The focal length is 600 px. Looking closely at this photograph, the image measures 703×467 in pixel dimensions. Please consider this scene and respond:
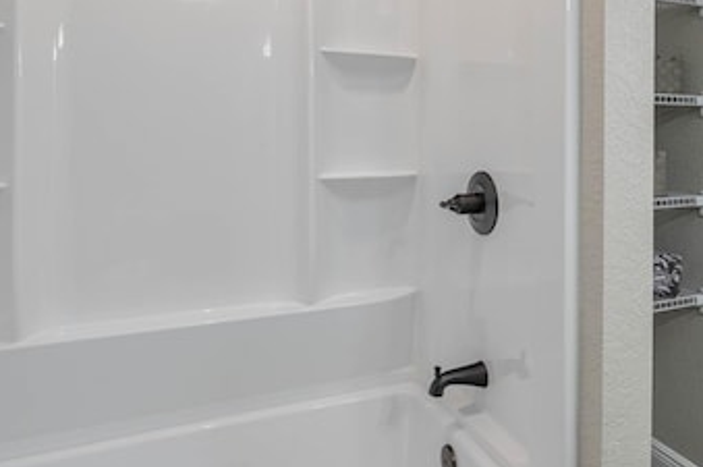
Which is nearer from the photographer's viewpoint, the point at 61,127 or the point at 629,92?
the point at 629,92

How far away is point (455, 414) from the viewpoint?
5.16 feet

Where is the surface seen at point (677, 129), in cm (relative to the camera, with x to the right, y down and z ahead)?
(120, -38, 201)

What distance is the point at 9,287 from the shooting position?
150 cm

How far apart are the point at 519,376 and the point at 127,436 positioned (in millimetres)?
976

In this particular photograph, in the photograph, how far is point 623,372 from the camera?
1036 millimetres

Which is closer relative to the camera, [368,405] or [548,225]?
[548,225]

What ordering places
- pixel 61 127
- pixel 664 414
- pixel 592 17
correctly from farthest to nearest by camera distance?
pixel 664 414
pixel 61 127
pixel 592 17

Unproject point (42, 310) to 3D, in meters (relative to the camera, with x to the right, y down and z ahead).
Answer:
(-0.70, 0.16, 1.55)

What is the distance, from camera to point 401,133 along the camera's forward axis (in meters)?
1.77

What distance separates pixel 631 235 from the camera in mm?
1000

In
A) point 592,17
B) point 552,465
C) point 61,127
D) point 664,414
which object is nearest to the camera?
point 592,17

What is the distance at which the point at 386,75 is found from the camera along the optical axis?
173 cm

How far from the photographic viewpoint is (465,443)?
1.47m

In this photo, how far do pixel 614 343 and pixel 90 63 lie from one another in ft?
4.38

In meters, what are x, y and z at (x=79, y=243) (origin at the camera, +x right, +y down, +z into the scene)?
(-0.64, 0.01, 1.57)

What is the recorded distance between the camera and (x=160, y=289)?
1649 millimetres

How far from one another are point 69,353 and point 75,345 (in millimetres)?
22

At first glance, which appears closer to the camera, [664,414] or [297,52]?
[297,52]

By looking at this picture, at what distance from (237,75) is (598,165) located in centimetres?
102

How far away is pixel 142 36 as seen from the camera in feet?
5.06

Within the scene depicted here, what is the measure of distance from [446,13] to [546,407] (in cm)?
100

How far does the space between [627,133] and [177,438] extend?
51.6 inches
